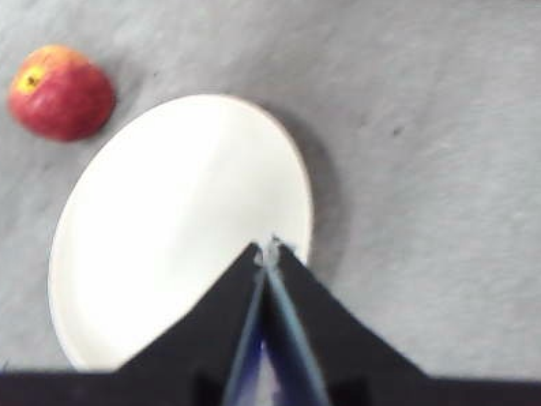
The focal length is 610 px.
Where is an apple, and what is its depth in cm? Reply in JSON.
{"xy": [62, 97], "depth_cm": 46.0}
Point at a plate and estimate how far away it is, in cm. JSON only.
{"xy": [203, 179], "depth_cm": 43.6}
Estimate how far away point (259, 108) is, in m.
0.427
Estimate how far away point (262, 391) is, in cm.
34.6
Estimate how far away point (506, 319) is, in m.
0.313
